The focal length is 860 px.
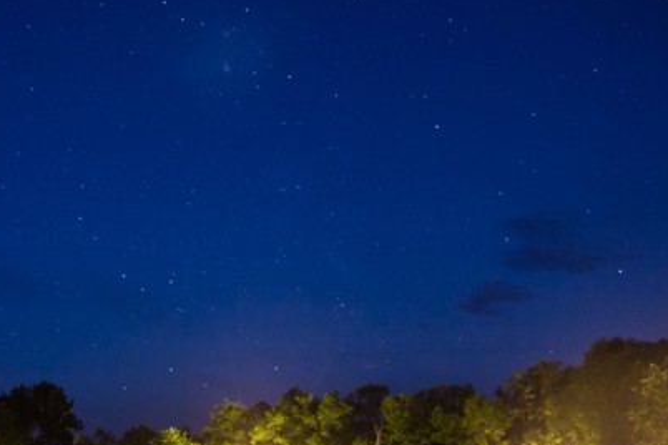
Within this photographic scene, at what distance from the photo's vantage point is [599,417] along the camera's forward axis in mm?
67356

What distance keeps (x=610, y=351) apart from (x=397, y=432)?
18328 millimetres

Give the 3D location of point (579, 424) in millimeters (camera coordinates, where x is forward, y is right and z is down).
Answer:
(67395, 18291, 15319)

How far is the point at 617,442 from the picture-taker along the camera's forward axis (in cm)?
6558

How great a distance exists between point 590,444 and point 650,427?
12110mm

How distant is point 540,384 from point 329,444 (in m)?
19.0

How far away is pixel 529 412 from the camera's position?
76.8 m

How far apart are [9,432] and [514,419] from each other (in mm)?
43499

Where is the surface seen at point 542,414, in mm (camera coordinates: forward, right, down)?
(74282, 17223, 16121)

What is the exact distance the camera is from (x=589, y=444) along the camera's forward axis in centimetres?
6689

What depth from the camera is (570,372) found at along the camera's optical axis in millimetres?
74641

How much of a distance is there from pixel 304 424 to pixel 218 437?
7.87 metres

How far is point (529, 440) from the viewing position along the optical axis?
233ft

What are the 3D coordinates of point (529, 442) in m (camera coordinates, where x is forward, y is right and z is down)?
(70.87, 15.45, 17.69)

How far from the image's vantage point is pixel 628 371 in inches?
2650

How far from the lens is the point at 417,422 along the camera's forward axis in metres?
74.9

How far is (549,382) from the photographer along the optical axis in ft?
249
